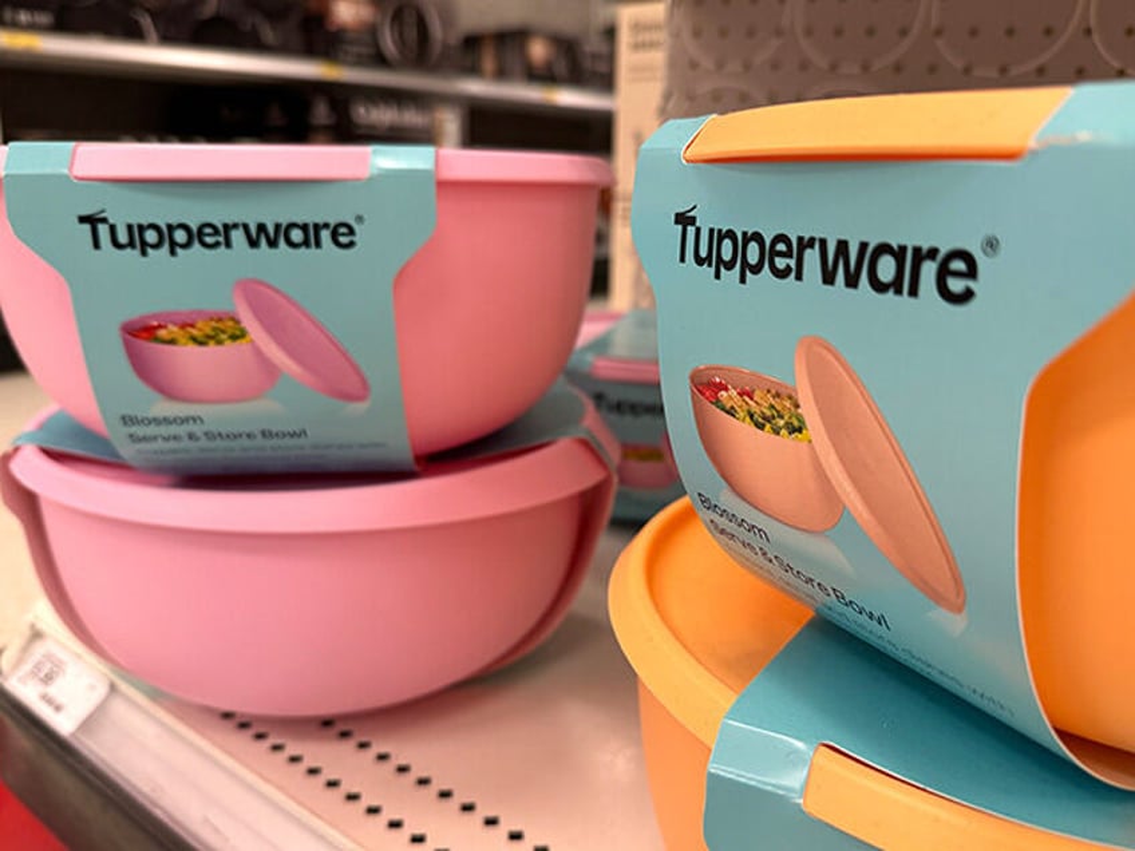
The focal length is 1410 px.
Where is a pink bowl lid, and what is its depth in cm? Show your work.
Pixel: (320, 490)
Edge pixels: (31, 490), (609, 479)
Apparent size = sqrt((609 - 31)^2 + (490 - 479)^2) = 578 px
True size ≈ 24.5 cm
Distance = focal length * true size / apparent size = 1410 * 24.5 / 578 = 59.8 cm
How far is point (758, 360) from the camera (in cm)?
44.1
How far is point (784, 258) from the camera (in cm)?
42.3
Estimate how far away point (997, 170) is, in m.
0.371
